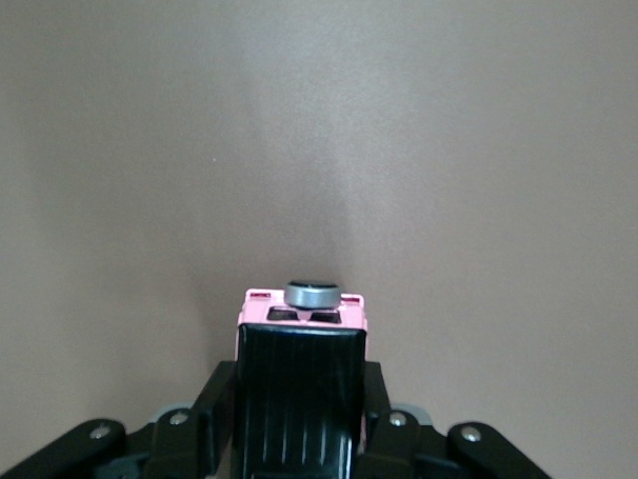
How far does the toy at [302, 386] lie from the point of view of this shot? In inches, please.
5.3
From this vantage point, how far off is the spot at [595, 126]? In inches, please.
7.7
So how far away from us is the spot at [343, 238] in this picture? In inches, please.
7.5
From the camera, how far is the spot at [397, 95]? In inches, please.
7.5
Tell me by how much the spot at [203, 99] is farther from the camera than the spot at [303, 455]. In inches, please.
2.1
